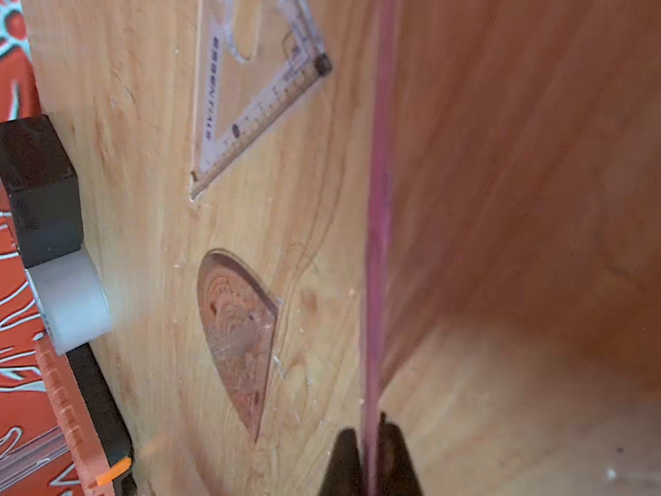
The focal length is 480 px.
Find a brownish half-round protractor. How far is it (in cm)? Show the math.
Location: (239, 334)
Endpoints: (226, 252), (261, 419)
Size in the image = sqrt((261 - 226)^2 + (419 - 252)^2) = 171 px
Actual size: about 7.5 cm
Distance = focal length * actual size / size in the image = 480 * 7.5 / 171 = 21.1 cm
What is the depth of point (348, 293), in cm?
13.2
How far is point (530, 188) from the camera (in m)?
0.080
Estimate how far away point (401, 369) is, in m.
0.122
